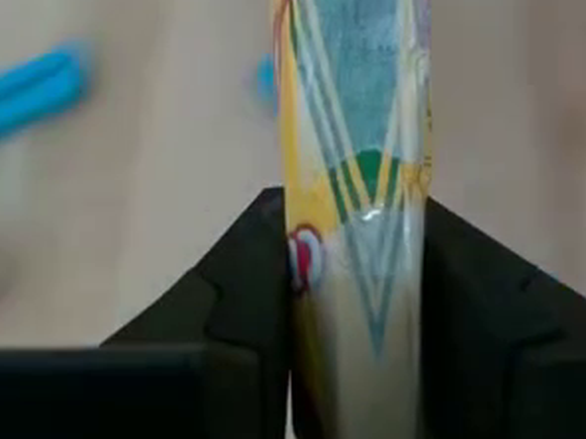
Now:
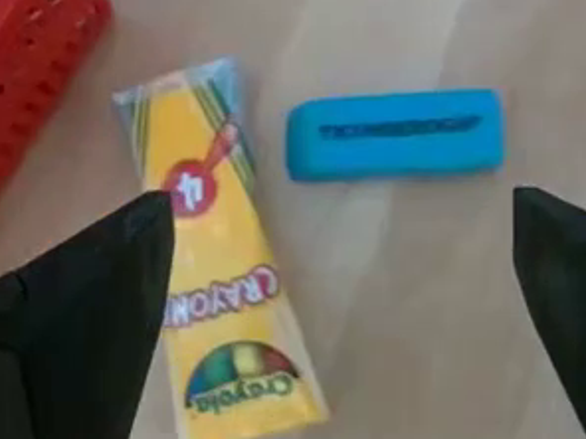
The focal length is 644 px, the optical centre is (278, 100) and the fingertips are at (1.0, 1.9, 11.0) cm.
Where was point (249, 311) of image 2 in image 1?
out of view
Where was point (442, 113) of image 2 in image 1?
[45, 67]
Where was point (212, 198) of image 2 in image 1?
out of view
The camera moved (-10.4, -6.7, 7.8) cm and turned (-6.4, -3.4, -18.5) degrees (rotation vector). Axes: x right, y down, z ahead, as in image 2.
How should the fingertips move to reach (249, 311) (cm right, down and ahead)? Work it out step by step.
Same point in image 1: out of view, so can't triangulate
Depth by eye ≈ 14.8 cm
Right of the camera = (x − centre x) × depth / focal length = (249 − 278) × 14.8 / 644 = -0.7 cm
Down from the camera = (y − centre y) × depth / focal length = (311 − 100) × 14.8 / 644 = 4.8 cm
Offset = (right, down, depth) − fingertips = (-0.7, 4.8, 14.8) − (1.0, 1.9, 11.0) = (-1.7, 2.9, 3.8) cm
Between the fingers? no
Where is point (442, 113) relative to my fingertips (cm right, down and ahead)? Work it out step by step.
Same point in image 1: (45, 67)
Lens distortion: small
Without the rotation = (45, 67) rotated by (6.4, 3.4, 18.5) degrees = (117, -70)
Disparity in x = 117 − 442 = -325 px
Pixels from centre = 117 − 278 = -161 px
Depth = (focal length × move right − pixels from centre × move ahead) / disparity = (644 × (-10.4) − (-161) × 7.8) / (-325) = (-6697.6 − (-1255.8)) / (-325) = -5441.8 / (-325) = 16.7 cm
Right of the camera = (x − centre x) × depth / focal length = (442 − 278) × 16.7 / 644 = 4.3 cm
Down from the camera = (y − centre y) × depth / focal length = (113 − 100) × 16.7 / 644 = 0.3 cm
Offset = (right, down, depth) − fingertips = (4.3, 0.3, 16.7) − (1.0, 1.9, 11.0) = (3.3, -1.6, 5.7) cm
Between the fingers? no
